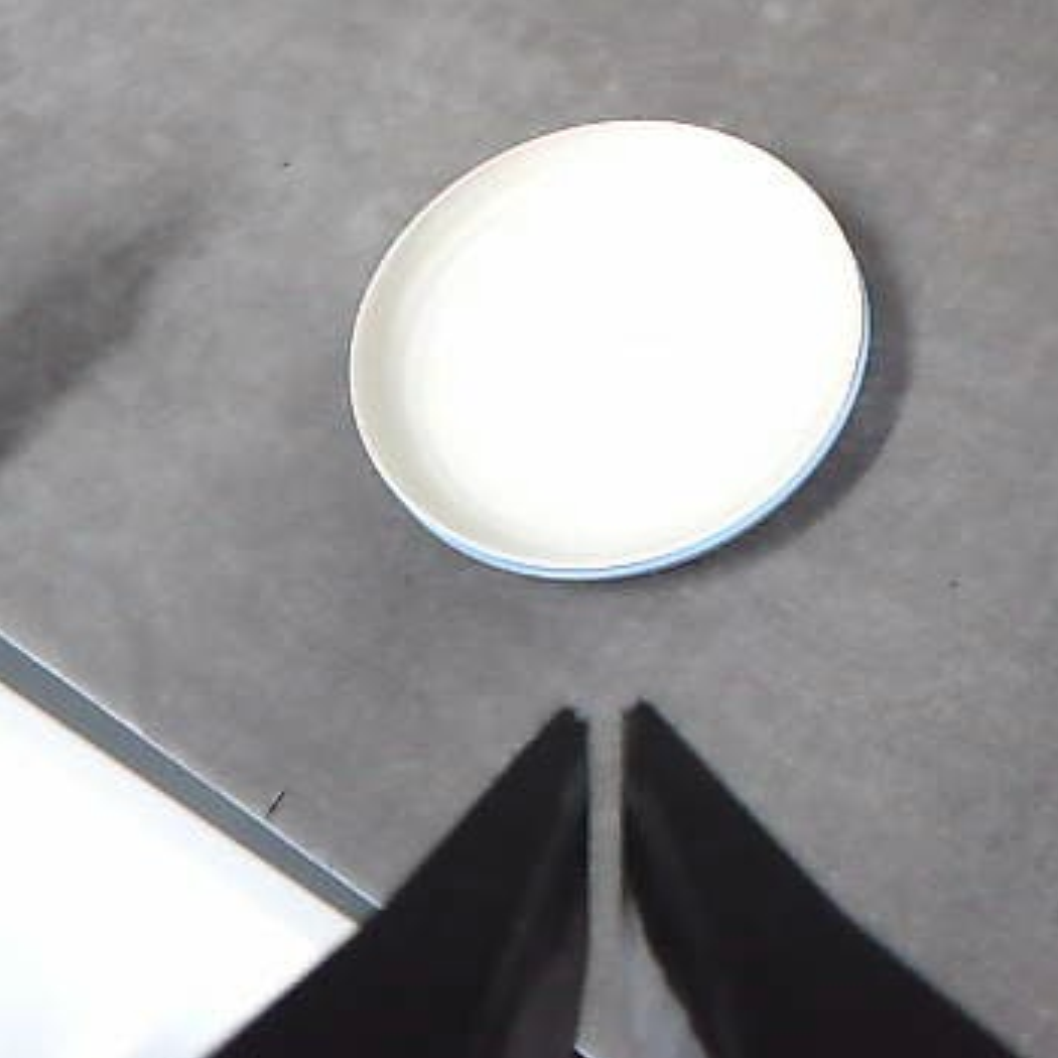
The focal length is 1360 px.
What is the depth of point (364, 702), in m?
0.500
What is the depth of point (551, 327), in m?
0.555
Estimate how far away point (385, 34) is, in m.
0.696
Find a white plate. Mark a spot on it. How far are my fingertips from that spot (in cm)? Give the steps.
Where the fingertips would meet: pixel (609, 752), depth ≈ 12.3 cm
White plate: pixel (612, 340), depth ≈ 54.4 cm
Ahead = object depth - fingertip depth = 54.4 - 12.3 = 42.1 cm
Right of the fingertips ≈ 0.4 cm
Down from the fingertips ≈ -6.4 cm
Total distance = √(ahead² + right² + down²) = √(42.1² + 0.4² + (-6.4)²) = 42.6 cm
